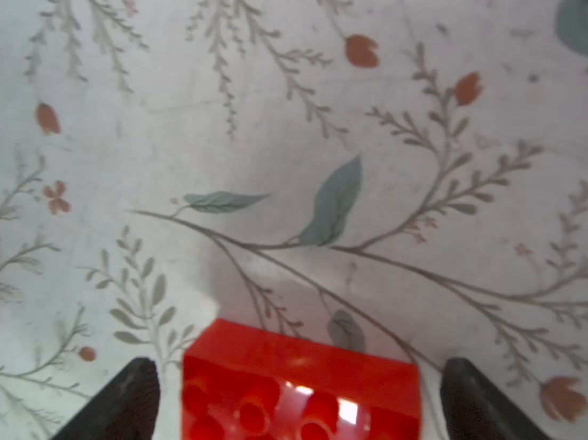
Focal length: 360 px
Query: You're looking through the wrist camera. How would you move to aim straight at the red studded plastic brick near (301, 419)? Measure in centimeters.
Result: 0.0 right; 0.2 down
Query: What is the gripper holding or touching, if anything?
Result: Its fingers are on either side of a red studded brick, but no firm grip is visible.
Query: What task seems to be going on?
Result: The gripper seems to be picking up or placing a red toy brick on a patterned surface.
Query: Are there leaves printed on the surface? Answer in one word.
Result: Yes
